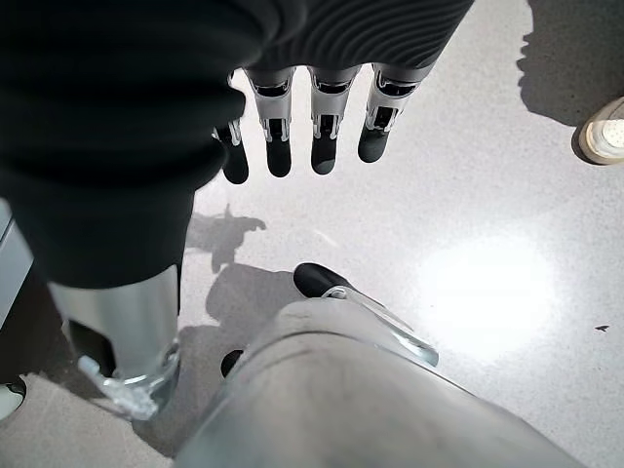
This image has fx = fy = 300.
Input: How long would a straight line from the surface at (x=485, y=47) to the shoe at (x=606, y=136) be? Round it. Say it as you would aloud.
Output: Twenty-eight centimetres
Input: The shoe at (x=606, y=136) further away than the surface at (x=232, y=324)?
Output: No
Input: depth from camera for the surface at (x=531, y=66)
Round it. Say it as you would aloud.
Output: Fifty-seven centimetres
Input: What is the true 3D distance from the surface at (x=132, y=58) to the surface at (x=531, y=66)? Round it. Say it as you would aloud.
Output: Seventy-seven centimetres
